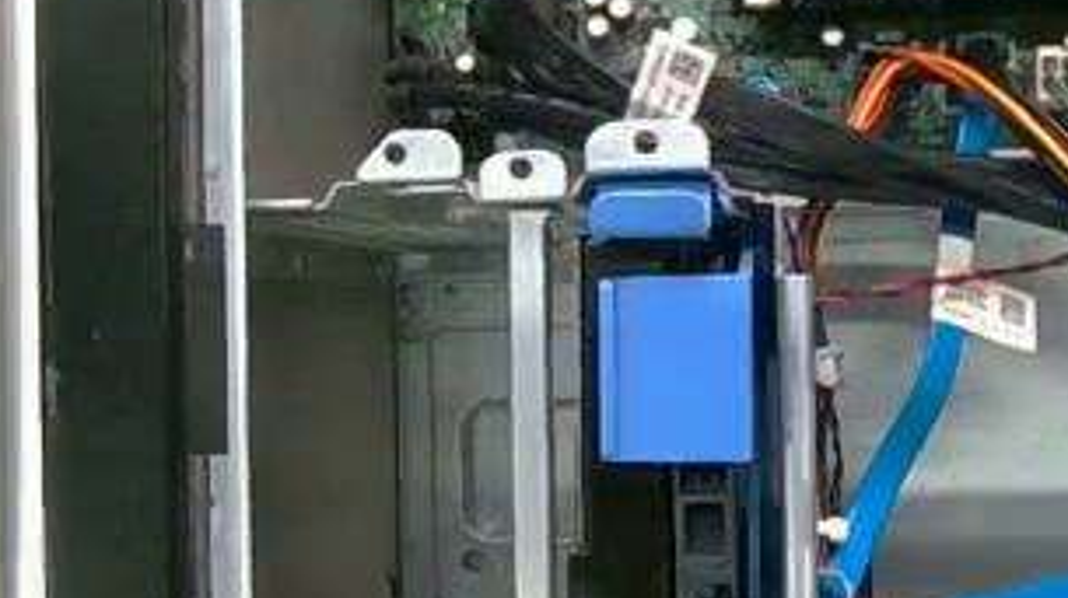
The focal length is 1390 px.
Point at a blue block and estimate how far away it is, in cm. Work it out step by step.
Position in the image: (674, 333)
Endpoints: (677, 278), (677, 463)
Size in the image = 463 - 278 = 185 px
Real size ~ 2.6 cm
Distance from the camera = focal length * real size / size in the image = 1390 * 2.6 / 185 = 19.5 cm
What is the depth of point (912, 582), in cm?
35.1
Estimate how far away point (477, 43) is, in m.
0.317
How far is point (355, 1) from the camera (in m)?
0.316
